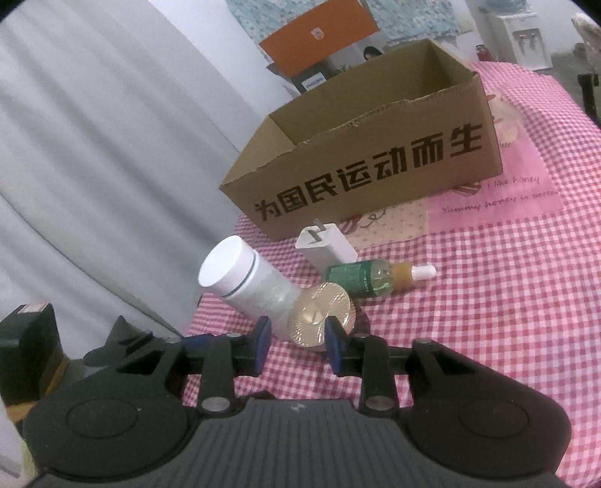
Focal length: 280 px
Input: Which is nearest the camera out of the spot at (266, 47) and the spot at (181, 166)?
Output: the spot at (266, 47)
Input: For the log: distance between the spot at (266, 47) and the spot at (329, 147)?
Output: 930 millimeters
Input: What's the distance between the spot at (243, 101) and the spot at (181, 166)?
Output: 445 millimeters
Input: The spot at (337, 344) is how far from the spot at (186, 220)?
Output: 1304 millimeters
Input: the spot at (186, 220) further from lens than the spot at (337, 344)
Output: yes
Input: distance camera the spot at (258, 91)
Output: 1326 millimeters
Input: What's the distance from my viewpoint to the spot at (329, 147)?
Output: 238 millimeters
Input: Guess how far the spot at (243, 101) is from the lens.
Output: 1231 millimeters
